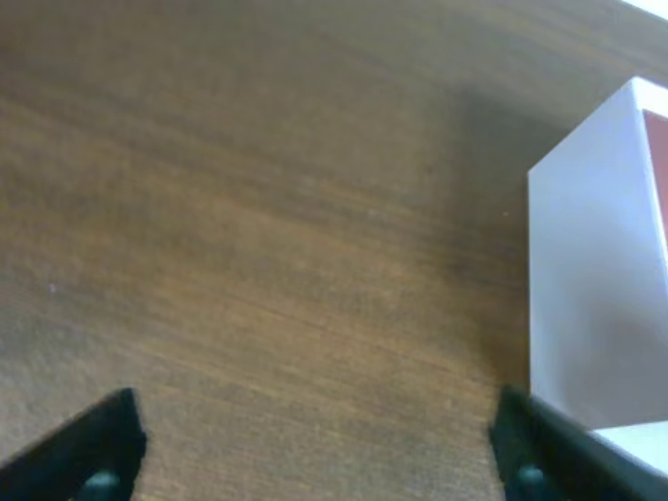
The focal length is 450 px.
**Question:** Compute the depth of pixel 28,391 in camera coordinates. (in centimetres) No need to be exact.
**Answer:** Approximately 19 centimetres.

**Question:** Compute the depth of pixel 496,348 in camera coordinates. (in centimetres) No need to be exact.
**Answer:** Approximately 26 centimetres.

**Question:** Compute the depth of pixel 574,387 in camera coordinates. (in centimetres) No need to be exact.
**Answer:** Approximately 23 centimetres.

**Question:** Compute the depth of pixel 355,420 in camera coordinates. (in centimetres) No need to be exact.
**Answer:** Approximately 22 centimetres.

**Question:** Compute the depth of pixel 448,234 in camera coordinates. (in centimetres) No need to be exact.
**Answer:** Approximately 29 centimetres.

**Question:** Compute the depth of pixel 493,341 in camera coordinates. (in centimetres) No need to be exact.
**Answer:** Approximately 27 centimetres.

